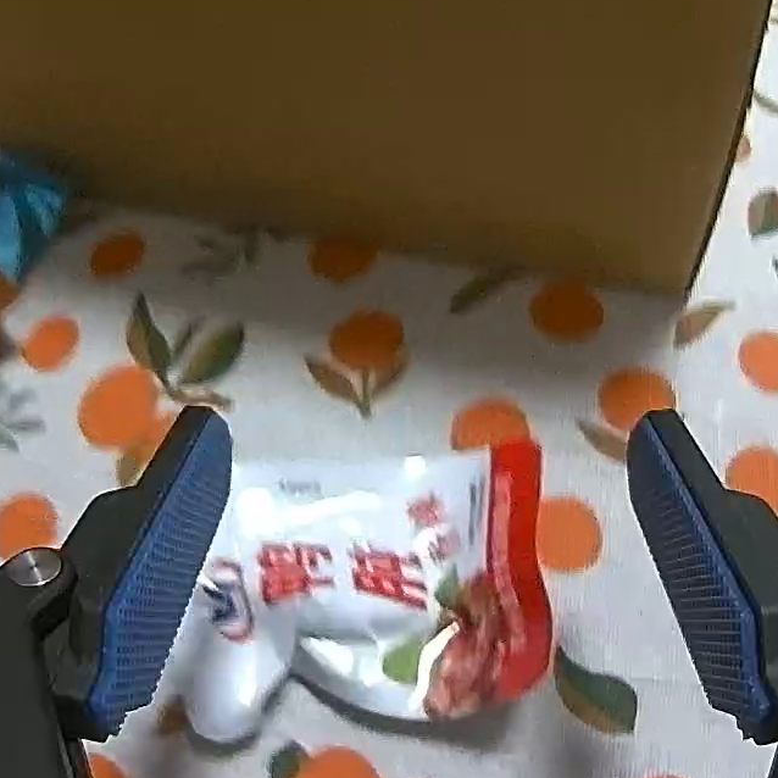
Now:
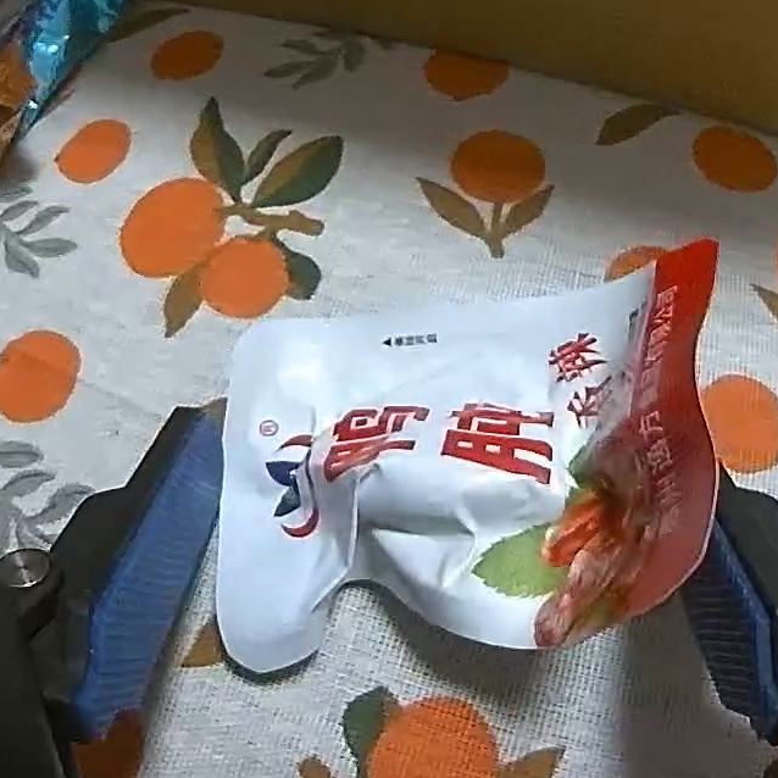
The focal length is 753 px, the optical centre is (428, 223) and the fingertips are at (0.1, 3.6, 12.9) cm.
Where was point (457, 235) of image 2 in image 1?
[336, 403]
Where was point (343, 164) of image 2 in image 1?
[245, 346]
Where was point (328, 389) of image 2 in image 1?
[239, 531]
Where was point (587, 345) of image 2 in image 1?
[436, 504]
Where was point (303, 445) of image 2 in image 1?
[231, 569]
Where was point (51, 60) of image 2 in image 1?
[10, 263]
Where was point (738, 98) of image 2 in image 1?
[565, 260]
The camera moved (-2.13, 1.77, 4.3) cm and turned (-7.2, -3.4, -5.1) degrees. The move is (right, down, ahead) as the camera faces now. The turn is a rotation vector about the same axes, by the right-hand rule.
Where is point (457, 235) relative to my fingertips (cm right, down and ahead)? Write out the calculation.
Match in image 1: (336, 403)
Lens distortion: small
With the camera's turn undone = (336, 403) rotated by (7.2, 3.4, 5.1) degrees = (371, 298)
Parallax in x = 371 - 457 = -86 px
Pixels from centre = 371 - 428 = -57 px
Depth = (focal length · move right - pixels from centre · move ahead) / parallax = (753 · (-2.13) - (-57) · 4.3) / (-86) = (-1603.89 - (-245.1)) / (-86) = -1358.79 / (-86) = 15.8 cm
Right of the camera = (x - centre x) · depth / focal length = (457 - 428) · 15.8 / 753 = 0.6 cm
Down from the camera = (y - centre y) · depth / focal length = (235 - 223) · 15.8 / 753 = 0.3 cm
Offset = (right, down, depth) - fingertips = (0.6, 0.3, 15.8) - (0.1, 3.6, 12.9) = (0.5, -3.3, 2.9) cm
If I closed now, would that point be between the fingertips? no
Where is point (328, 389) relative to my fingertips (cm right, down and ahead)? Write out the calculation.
Match in image 1: (239, 531)
Lens distortion: too large to triangulate
Depth ≈ 12.2 cm
Right of the camera = (x - centre x) · depth / focal length = (328 - 428) · 12.2 / 753 = -1.6 cm
Down from the camera = (y - centre y) · depth / focal length = (389 - 223) · 12.2 / 753 = 2.7 cm
Offset = (right, down, depth) - fingertips = (-1.6, 2.7, 12.2) - (0.1, 3.6, 12.9) = (-1.7, -0.9, -0.7) cm
If I closed now, would that point be between the fingertips? maybe
